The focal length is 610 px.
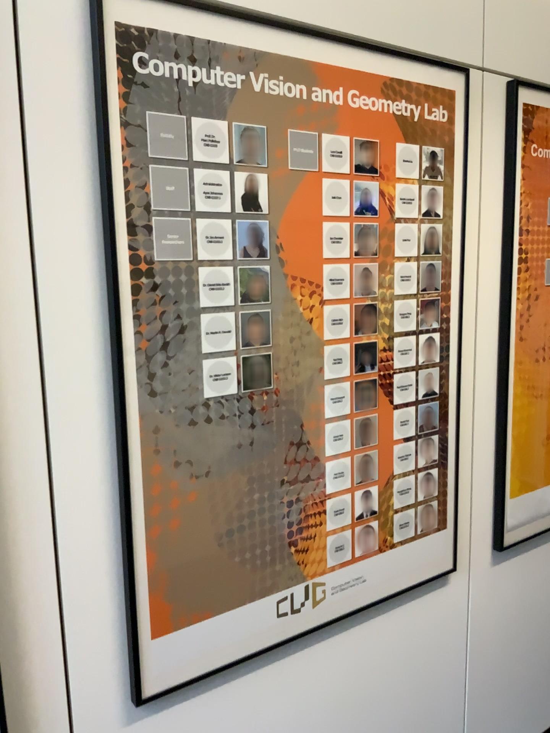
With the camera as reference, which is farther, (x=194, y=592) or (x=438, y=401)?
(x=438, y=401)

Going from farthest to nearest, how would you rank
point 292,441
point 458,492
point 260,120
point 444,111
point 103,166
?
1. point 458,492
2. point 444,111
3. point 292,441
4. point 260,120
5. point 103,166

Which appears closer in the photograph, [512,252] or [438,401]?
[438,401]

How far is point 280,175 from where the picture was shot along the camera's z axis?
1.23 metres

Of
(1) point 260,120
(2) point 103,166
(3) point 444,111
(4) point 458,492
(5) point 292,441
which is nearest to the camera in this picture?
(2) point 103,166

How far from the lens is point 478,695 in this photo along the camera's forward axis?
1854 millimetres

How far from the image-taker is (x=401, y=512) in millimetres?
1527

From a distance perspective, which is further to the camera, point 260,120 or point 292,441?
point 292,441

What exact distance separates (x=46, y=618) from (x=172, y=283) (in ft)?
2.07

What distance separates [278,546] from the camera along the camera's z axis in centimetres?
133

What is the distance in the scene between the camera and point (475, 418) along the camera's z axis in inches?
66.2

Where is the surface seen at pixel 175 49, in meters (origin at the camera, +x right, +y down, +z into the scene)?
(-0.17, -0.54, 1.08)

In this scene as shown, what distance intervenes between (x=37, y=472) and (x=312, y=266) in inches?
26.3

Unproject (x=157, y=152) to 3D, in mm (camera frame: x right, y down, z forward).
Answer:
(-205, -364, 1081)

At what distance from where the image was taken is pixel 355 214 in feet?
4.41

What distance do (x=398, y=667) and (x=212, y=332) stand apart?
108 centimetres

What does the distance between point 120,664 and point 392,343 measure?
89cm

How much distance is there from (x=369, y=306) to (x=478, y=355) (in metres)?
0.44

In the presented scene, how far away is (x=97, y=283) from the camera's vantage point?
107 centimetres

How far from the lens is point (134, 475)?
3.67ft

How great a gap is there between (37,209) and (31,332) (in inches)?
7.9

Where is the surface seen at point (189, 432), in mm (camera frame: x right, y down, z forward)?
(-163, 142, 1178)

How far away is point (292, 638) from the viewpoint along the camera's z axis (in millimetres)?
1400
